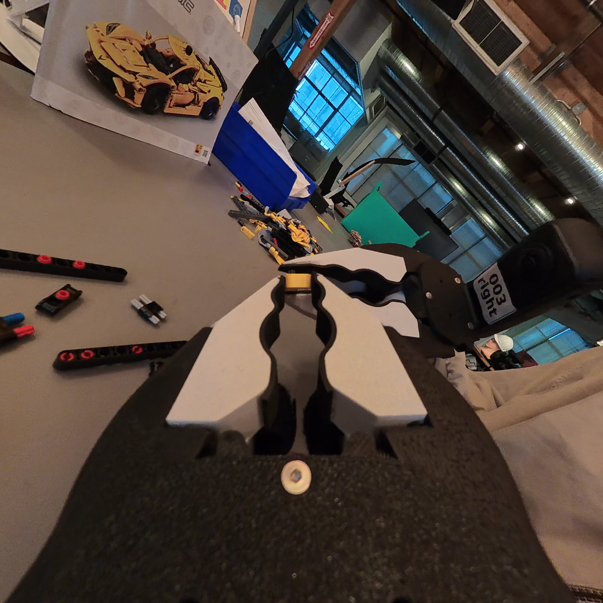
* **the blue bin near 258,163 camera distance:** 22 inches
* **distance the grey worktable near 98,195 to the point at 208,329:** 9 inches
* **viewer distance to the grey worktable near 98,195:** 9 inches
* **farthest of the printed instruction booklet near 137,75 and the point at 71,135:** The printed instruction booklet near 137,75
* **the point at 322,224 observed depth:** 40 inches
